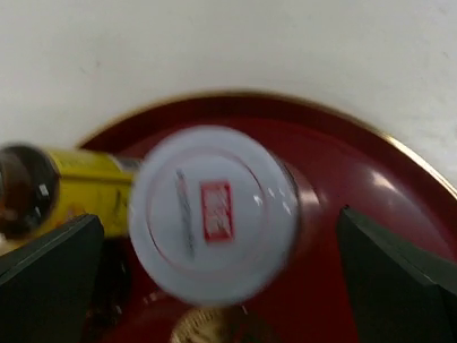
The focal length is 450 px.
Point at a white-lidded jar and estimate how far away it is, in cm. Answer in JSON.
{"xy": [216, 216], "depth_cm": 15.6}
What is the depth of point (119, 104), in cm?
28.4
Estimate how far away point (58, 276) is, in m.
0.11
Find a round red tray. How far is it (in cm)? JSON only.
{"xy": [355, 165], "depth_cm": 23.6}
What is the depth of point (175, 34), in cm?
27.8
